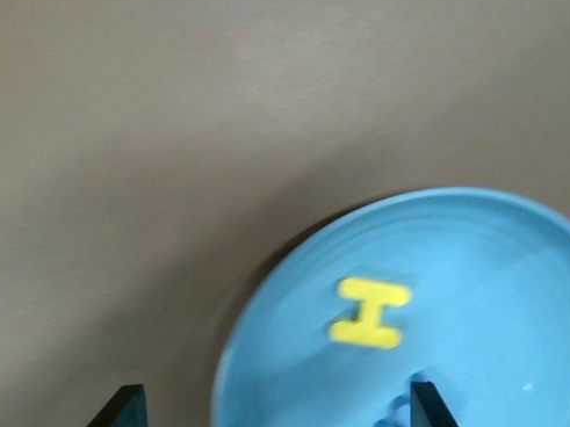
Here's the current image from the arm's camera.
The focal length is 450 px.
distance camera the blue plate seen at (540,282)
about 8.2 inches
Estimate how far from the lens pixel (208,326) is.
about 8.2 inches
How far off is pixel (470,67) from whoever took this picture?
about 7.9 inches
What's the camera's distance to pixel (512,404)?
about 8.6 inches
